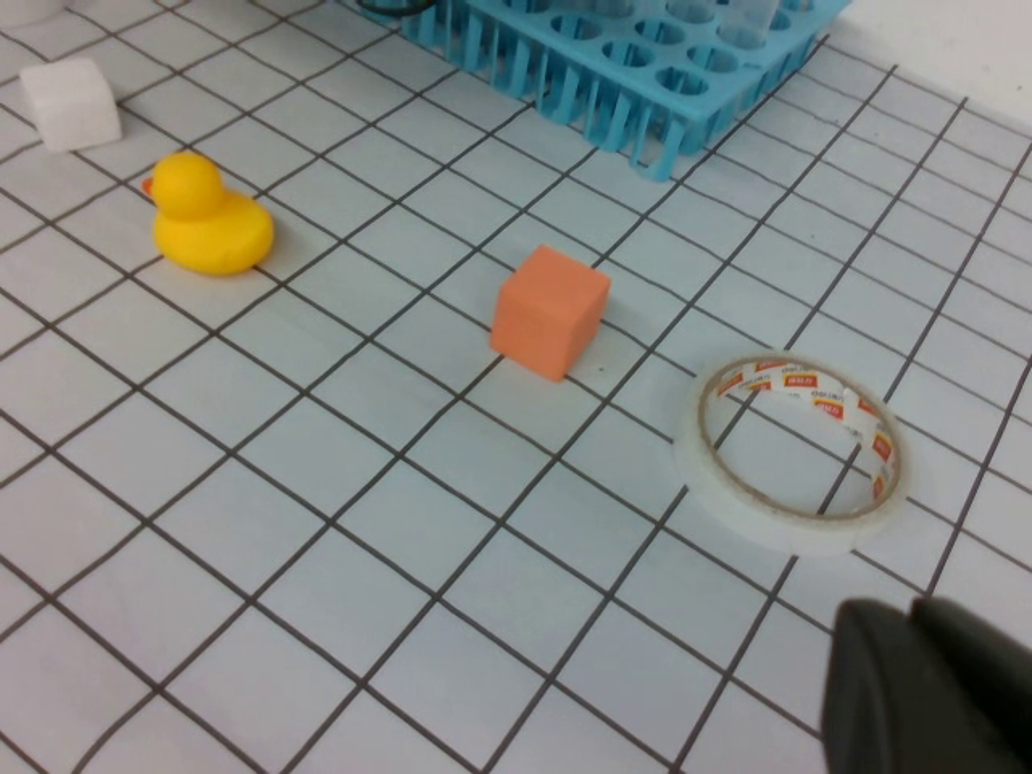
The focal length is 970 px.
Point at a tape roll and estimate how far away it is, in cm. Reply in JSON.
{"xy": [782, 528], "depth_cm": 37.7}
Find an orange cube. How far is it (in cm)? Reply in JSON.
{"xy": [550, 310], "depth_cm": 39.6}
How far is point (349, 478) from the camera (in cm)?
37.6
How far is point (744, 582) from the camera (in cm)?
37.4
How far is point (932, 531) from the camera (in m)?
0.40
